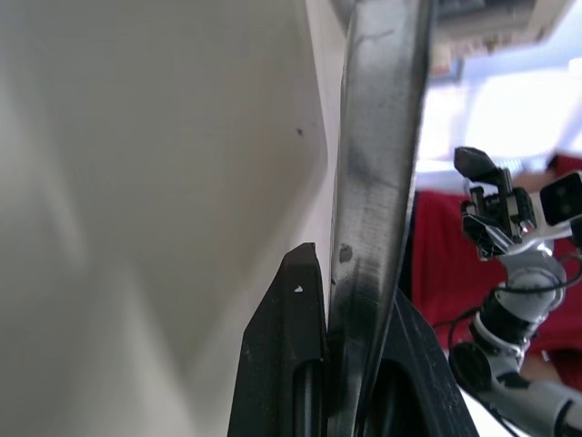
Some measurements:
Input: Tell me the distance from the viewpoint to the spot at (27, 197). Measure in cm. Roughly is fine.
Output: 7 centimetres
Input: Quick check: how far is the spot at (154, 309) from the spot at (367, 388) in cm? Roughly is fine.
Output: 6 centimetres
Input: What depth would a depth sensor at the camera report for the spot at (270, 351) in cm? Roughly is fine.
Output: 6 centimetres
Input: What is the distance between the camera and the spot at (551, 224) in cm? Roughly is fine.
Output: 32 centimetres
